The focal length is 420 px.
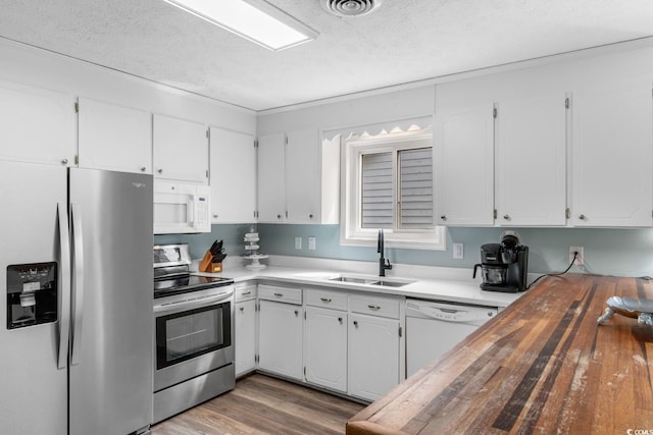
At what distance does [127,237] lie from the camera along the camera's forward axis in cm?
239

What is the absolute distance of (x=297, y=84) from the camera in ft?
10.6

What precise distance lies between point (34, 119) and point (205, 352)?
6.28 feet

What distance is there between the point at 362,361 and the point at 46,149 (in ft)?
8.25

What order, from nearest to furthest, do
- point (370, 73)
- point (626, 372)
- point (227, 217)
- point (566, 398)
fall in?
1. point (566, 398)
2. point (626, 372)
3. point (370, 73)
4. point (227, 217)

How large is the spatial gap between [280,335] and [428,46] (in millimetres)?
2449

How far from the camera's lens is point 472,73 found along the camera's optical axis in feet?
9.50

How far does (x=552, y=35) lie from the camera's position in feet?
7.63

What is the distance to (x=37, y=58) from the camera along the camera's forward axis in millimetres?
2547

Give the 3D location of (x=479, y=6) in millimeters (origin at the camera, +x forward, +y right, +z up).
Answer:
(2010, 737, 1021)

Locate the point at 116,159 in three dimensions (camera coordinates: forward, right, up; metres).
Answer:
(2.95, -1.49, 0.41)

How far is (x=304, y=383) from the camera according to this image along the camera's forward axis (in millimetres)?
3344

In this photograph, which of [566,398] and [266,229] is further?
[266,229]

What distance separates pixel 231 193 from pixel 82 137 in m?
1.35

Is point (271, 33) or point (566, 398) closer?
point (566, 398)

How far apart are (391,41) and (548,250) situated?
68.7 inches

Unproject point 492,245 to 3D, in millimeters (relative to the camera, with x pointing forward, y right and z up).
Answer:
(2758, 1100, -183)

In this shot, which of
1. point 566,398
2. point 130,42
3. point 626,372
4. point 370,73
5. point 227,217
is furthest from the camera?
point 227,217

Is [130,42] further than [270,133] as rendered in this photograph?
No

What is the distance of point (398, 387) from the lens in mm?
897

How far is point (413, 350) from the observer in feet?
9.16

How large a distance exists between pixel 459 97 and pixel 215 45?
1.69m

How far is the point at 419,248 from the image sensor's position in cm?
340
